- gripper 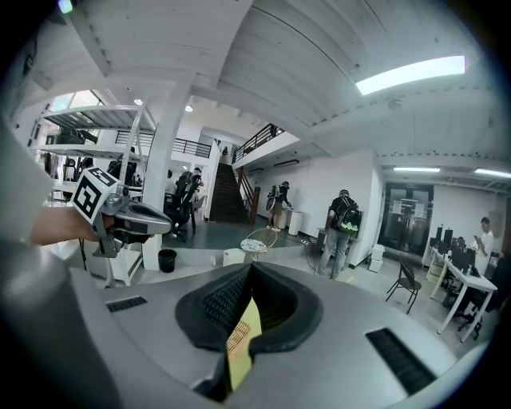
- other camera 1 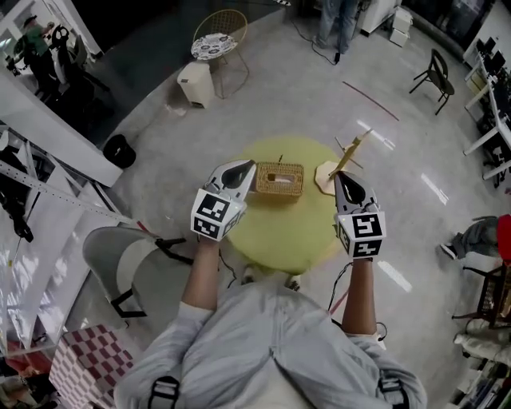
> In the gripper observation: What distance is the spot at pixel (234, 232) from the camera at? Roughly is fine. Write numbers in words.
two hundred sixty centimetres
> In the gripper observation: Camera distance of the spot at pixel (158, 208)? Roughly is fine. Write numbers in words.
one hundred nineteen centimetres
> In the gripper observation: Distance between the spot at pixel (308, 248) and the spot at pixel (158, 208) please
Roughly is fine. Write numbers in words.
two hundred ninety-two centimetres
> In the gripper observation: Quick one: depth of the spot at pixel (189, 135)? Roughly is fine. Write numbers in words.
five hundred twenty-eight centimetres
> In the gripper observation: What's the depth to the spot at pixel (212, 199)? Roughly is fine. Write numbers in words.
three hundred twenty-five centimetres
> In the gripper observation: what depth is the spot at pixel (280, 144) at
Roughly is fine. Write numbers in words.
two hundred eighty-seven centimetres
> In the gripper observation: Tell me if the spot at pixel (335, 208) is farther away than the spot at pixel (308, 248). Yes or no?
no
